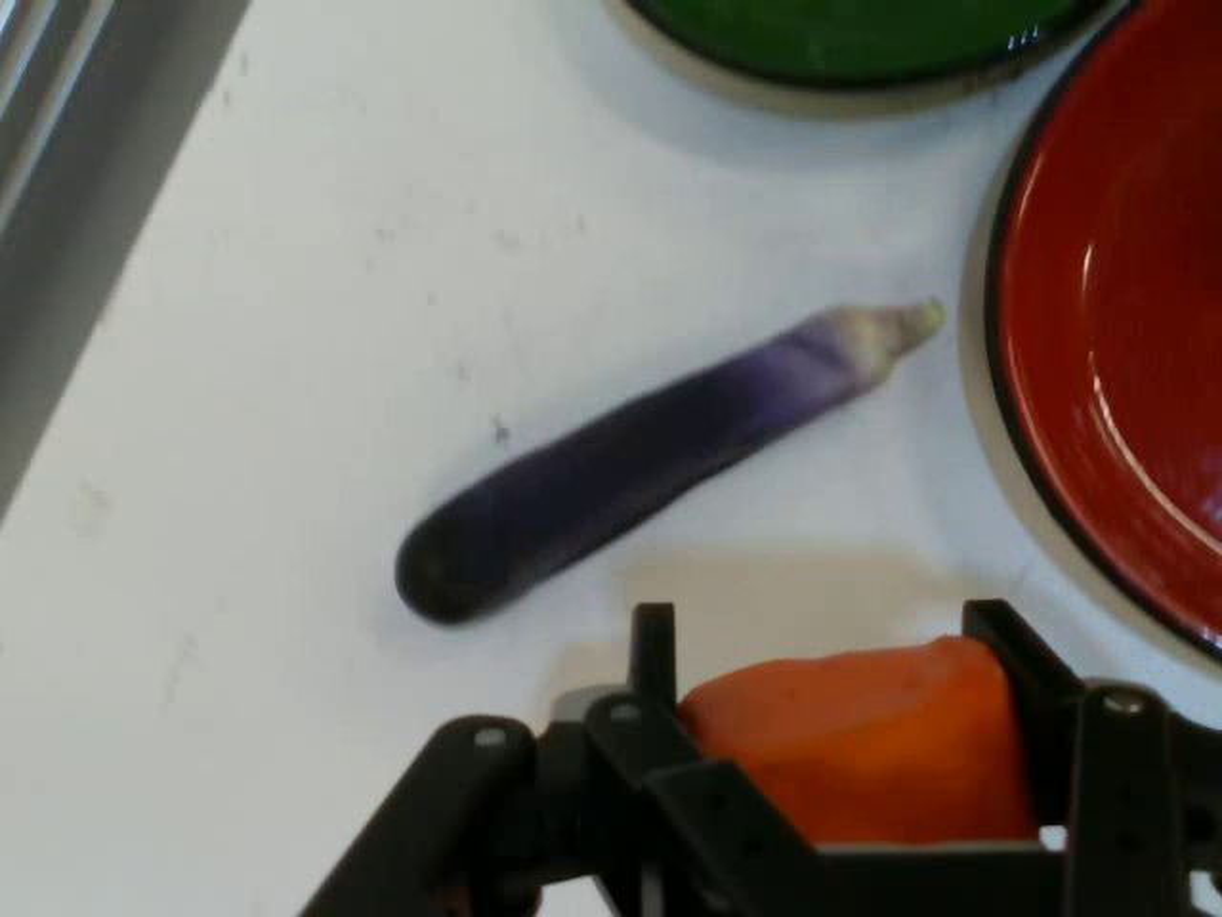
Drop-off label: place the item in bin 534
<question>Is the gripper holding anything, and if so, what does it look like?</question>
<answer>Yes, it is holding a rounded orange object between its black fingers.</answer>
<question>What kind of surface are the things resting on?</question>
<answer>A white, slightly marked flat surface</answer>
<question>What's the end-to-end length of the eggplant seen at column 631, row 469? (Unit: millimeters)</question>
<answer>191</answer>
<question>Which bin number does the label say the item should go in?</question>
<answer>Bin 534</answer>
<question>Let's figure out how wide the eggplant seen at column 631, row 469 is. (Unit: millimeters)</question>
<answer>36</answer>
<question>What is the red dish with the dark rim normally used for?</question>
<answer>Holding or serving food</answer>
